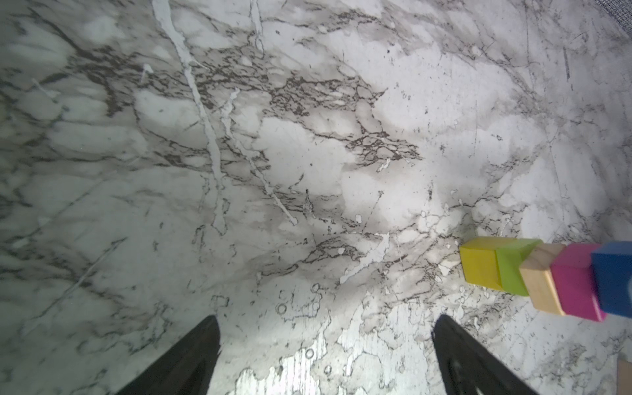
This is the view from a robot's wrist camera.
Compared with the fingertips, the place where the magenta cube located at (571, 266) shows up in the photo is higher.
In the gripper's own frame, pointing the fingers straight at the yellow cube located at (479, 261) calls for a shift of 12.1 centimetres right and 2.7 centimetres down.
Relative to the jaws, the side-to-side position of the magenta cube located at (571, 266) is 13.8 centimetres right.
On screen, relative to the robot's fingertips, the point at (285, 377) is lower.
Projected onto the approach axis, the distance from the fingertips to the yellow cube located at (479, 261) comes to 7.2 centimetres.
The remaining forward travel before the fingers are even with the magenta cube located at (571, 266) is 3.1 centimetres.
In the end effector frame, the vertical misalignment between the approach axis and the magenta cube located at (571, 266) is 0.3 centimetres up.
